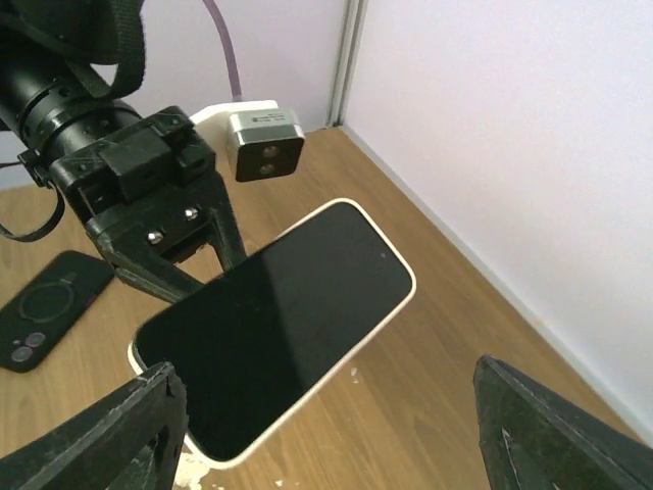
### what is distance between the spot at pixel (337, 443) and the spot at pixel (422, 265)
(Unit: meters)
0.282

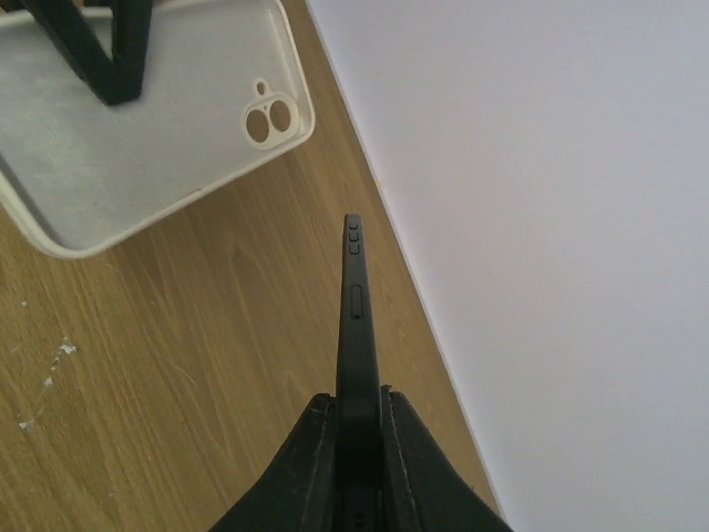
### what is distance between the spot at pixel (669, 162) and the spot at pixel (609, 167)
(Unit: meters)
0.045

